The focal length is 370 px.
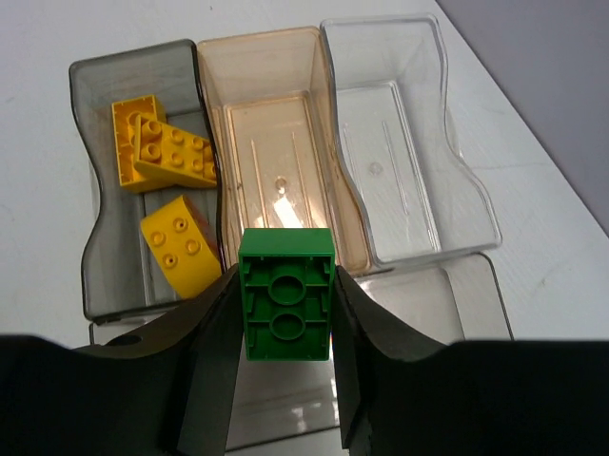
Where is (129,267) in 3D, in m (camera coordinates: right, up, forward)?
(-0.121, -0.023, 0.255)

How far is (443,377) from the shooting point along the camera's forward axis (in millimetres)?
38

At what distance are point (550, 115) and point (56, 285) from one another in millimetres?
385

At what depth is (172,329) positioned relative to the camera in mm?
84

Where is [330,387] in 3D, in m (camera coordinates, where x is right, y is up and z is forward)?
(0.018, -0.105, 0.255)

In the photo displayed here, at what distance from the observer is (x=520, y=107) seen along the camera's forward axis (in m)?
0.301

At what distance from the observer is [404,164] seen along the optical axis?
0.948ft

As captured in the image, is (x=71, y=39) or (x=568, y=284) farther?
(x=71, y=39)

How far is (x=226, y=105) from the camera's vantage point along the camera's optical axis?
29.1 cm

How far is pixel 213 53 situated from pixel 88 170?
13.2 cm

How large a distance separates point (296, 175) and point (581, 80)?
20.3 cm

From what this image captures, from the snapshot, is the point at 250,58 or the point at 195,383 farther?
the point at 250,58

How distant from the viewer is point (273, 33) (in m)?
0.234

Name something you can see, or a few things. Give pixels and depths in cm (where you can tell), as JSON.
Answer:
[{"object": "clear box", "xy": [390, 161]}, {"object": "green brick", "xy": [285, 285], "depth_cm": 13.8}]

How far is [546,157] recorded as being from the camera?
0.973 feet

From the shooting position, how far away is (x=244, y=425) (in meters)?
0.248

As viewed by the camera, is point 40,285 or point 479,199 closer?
point 479,199

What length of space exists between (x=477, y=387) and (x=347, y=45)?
0.263 meters
